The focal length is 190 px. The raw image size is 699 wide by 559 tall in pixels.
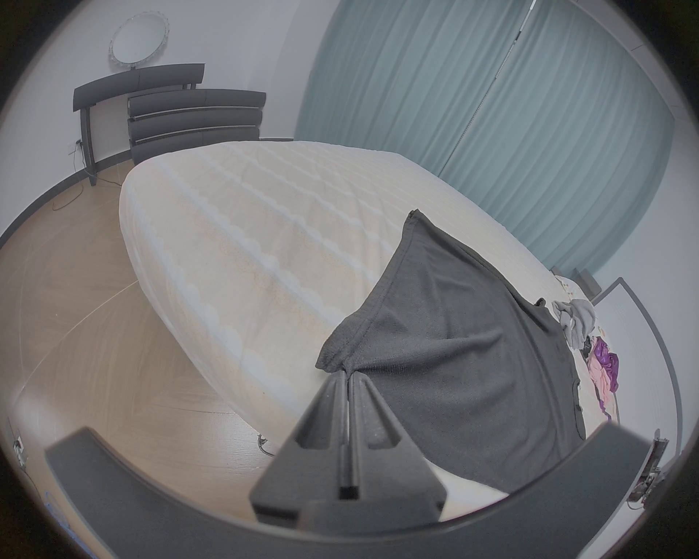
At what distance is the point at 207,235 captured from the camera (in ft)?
0.57

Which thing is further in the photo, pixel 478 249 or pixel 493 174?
pixel 493 174

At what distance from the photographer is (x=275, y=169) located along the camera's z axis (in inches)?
12.62

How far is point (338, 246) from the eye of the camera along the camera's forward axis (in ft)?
0.77

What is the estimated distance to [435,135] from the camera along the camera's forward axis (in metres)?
1.20

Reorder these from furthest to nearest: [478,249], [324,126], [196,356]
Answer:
[324,126]
[478,249]
[196,356]

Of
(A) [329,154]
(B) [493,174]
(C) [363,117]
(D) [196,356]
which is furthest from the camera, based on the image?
(C) [363,117]

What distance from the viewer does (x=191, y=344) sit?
0.14 metres

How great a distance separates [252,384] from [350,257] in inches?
6.67

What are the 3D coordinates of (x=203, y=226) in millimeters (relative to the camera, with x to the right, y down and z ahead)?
(-167, -61, 178)

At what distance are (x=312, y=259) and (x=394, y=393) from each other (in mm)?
153

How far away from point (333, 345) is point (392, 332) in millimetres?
56

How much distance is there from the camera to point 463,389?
14.8cm

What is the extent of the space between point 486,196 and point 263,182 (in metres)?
1.64

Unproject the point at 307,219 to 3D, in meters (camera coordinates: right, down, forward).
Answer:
(-0.057, -0.082, 0.249)

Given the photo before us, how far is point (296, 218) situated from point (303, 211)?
24mm

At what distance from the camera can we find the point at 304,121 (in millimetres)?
1698

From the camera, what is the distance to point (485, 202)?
125.2cm

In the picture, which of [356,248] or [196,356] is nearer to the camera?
[196,356]

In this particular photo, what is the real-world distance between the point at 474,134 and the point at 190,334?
1.83 metres

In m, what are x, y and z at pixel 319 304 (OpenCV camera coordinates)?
(-0.028, 0.023, 0.173)

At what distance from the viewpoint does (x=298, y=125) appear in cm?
175.0

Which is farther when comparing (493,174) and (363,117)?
(363,117)
